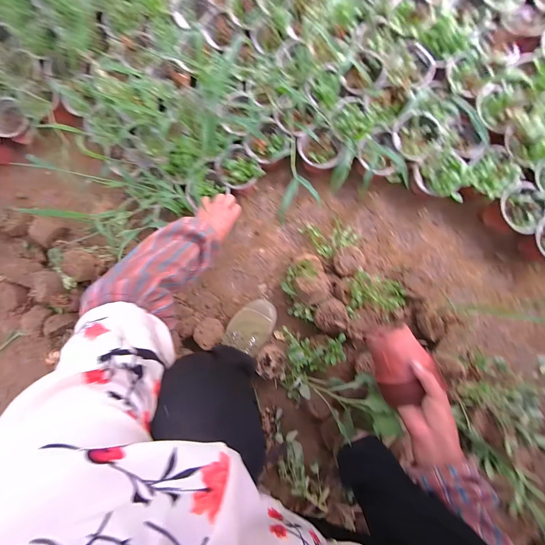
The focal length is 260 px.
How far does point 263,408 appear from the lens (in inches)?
24.11

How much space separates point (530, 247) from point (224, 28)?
0.83 m

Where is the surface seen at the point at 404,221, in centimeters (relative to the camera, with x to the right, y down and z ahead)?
(31.6, -12.3, 62.2)

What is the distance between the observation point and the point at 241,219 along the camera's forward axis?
25.53 inches

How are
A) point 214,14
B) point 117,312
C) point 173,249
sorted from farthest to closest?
1. point 214,14
2. point 173,249
3. point 117,312

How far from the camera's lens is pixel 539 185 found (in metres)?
0.53

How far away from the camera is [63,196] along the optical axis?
699 millimetres

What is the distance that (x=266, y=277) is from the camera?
63.9cm

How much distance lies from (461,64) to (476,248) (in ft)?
1.32

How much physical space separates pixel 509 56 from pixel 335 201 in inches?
19.31

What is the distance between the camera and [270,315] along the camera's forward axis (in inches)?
23.37

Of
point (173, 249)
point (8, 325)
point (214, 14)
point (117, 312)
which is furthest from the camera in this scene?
point (8, 325)

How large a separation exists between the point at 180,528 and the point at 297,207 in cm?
60.9

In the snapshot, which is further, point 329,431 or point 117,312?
point 329,431

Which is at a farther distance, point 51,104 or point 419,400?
point 51,104

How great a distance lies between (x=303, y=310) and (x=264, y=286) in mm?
122

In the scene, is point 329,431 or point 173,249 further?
point 329,431

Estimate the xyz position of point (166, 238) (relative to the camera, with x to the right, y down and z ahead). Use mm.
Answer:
(-178, -56, 434)

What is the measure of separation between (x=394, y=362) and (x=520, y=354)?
1.179 ft

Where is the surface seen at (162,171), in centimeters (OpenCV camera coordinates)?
(-25.1, -23.0, 59.0)

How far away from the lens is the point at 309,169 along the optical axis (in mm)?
646

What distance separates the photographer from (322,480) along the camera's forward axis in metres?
0.56

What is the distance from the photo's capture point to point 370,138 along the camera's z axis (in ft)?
1.79
